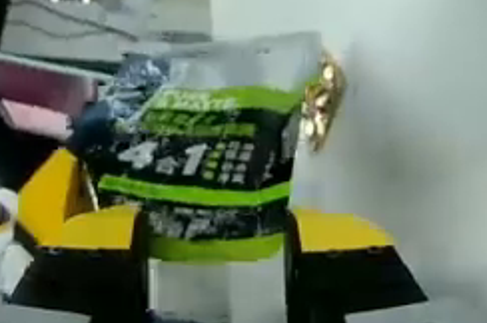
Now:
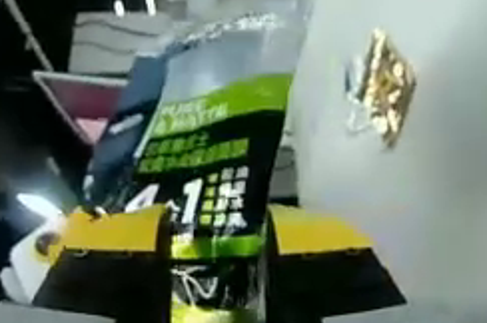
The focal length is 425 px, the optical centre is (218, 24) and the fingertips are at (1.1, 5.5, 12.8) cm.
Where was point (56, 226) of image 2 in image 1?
out of view
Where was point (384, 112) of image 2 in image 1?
[311, 115]
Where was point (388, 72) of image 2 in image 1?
[318, 76]
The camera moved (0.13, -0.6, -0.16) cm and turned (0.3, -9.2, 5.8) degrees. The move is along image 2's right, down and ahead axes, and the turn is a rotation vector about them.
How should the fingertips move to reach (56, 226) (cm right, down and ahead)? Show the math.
Same point in image 1: out of view, so can't triangulate
Depth ≈ 26.3 cm
Right of the camera ≈ -11.5 cm
Down from the camera ≈ 14.4 cm
Offset = (right, down, depth) - fingertips = (-11.5, 14.4, 26.3) - (1.1, 5.5, 12.8) = (-12.6, 8.9, 13.5) cm
Between the fingers? no
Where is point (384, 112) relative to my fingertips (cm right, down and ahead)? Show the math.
Same point in image 1: (311, 115)
Lens distortion: too large to triangulate
Depth ≈ 26.7 cm
Right of the camera ≈ 11.2 cm
Down from the camera ≈ 5.9 cm
Offset = (right, down, depth) - fingertips = (11.2, 5.9, 26.7) - (1.1, 5.5, 12.8) = (10.1, 0.4, 13.9) cm
Between the fingers? no
